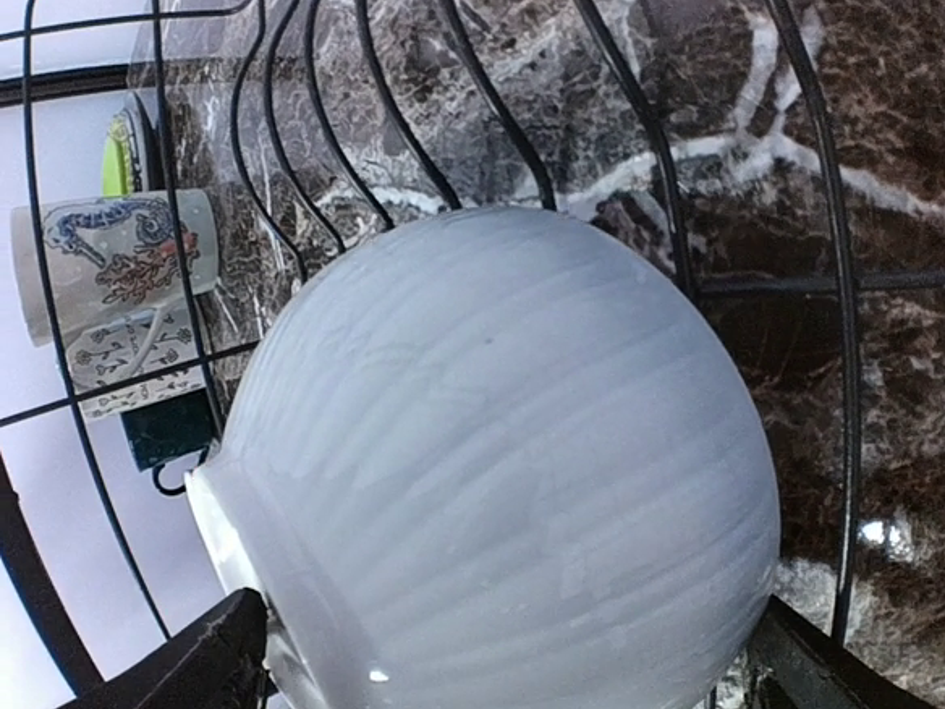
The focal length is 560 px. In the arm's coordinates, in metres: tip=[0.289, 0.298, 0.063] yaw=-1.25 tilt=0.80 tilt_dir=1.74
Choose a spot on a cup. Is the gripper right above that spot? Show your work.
Cup: at (114, 264)
Going straight down, the gripper lands at: (656, 515)
Gap right in the image ≈ -0.315 m
Gap up in the image ≈ 0.040 m
Image right, in the arm's axes = (cos(yaw), sin(yaw)) = (cos(-1.25), sin(-1.25)) = (0.315, -0.949)
Image up, in the arm's axes = (-sin(yaw), cos(yaw)) = (0.949, 0.315)
Move = gap right × image right + gap up × image up = -0.315 × (0.315, -0.949) + 0.040 × (0.949, 0.315) = (-0.061, 0.312) m
New position = tip + move = (0.289, 0.298) + (-0.061, 0.312) = (0.228, 0.610) m
Distance to move = √((-0.061)² + 0.312²) = 0.318 m
Lined up (within 0.02 m)? 0.318 ≥ 0.02, so no
